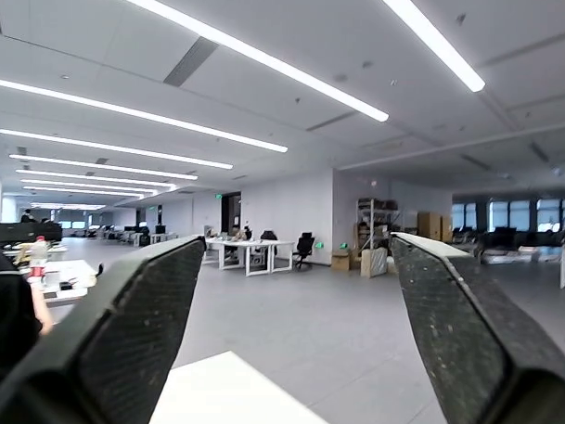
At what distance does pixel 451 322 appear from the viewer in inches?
2.47

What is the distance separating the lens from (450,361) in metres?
0.06

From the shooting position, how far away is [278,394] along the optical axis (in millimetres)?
607

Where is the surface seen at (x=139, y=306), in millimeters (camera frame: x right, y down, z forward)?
(-33, 22, 65)

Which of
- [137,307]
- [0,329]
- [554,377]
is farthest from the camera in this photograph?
[0,329]

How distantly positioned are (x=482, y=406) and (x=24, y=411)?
81mm

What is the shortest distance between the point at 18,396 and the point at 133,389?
0.073ft

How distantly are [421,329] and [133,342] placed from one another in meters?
0.07

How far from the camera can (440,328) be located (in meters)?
0.07

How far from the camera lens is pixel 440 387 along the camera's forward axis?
0.07 m

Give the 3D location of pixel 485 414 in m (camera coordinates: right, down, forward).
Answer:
(0.039, 0.039, 0.050)

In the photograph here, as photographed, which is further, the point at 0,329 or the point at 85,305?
the point at 0,329

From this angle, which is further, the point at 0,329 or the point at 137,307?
the point at 0,329

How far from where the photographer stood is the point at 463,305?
5.9 cm

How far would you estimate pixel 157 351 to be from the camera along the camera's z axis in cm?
7.0

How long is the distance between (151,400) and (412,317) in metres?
0.07

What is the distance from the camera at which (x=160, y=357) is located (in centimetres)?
7.2

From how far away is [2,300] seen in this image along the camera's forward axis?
0.97m

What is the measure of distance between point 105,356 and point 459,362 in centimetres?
7.4

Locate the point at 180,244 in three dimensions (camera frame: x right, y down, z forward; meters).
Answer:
(-0.030, 0.010, 0.083)

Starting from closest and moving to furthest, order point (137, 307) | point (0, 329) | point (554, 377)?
point (554, 377) < point (137, 307) < point (0, 329)
